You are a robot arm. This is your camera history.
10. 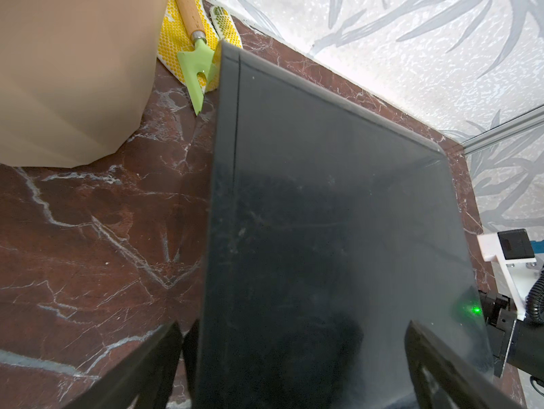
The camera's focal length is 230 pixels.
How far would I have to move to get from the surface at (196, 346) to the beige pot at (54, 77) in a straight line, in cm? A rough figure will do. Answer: 13 cm
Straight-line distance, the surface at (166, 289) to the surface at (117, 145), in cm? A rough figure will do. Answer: 14 cm
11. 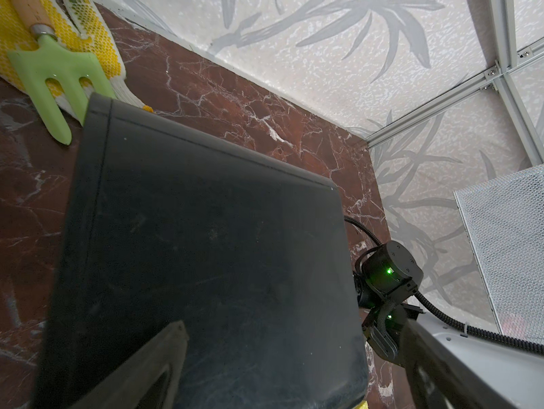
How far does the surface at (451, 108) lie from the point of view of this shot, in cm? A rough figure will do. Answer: 64 cm
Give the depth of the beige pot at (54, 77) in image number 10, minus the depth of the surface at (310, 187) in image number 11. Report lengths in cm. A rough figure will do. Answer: -8 cm
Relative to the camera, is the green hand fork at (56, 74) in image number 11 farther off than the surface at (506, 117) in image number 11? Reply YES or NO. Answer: NO
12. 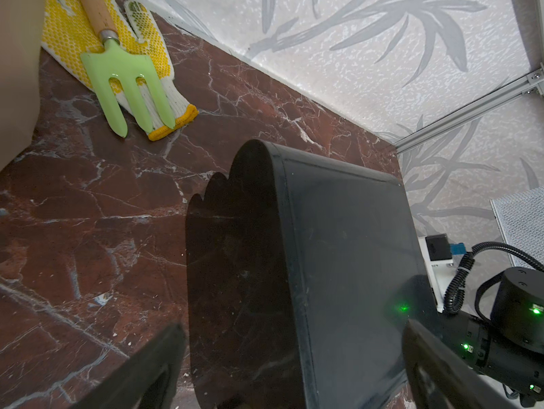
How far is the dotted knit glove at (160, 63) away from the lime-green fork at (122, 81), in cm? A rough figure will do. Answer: 6 cm
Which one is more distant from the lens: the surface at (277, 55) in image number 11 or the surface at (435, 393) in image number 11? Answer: The surface at (277, 55) in image number 11
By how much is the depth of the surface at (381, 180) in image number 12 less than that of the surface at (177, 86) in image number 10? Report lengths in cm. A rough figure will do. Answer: 7 cm
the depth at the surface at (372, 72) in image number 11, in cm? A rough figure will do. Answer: 54 cm
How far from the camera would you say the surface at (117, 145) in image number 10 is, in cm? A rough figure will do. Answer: 24 cm
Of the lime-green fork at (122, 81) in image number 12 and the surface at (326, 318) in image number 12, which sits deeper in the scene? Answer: The lime-green fork at (122, 81) in image number 12
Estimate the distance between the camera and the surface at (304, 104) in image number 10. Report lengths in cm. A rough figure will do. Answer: 13 cm
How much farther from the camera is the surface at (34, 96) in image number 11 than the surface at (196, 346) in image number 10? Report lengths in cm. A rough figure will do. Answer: 17 cm
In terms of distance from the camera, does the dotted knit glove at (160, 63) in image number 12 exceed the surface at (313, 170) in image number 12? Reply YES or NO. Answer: YES
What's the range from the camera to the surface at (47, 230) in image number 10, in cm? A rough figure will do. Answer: 21 cm
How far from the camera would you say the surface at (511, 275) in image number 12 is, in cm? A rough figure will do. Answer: 23 cm
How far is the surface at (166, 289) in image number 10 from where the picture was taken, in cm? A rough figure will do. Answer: 24 cm
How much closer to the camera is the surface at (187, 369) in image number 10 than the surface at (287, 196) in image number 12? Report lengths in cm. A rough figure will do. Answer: 6 cm
